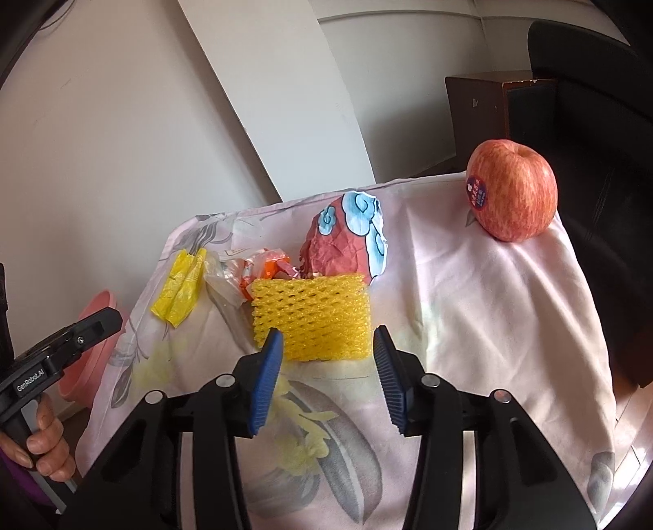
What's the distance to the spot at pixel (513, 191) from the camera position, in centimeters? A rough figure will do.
That's 13 cm.
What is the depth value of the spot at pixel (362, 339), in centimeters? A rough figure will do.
15 cm, roughly.
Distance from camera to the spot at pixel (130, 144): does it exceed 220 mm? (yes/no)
yes
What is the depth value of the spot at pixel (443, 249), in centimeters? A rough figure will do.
Looks like 19 cm.
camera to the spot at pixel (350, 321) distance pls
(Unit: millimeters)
It's roughly 149 mm from the lens.
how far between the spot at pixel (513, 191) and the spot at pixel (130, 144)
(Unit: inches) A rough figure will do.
Best guess: 31 in.
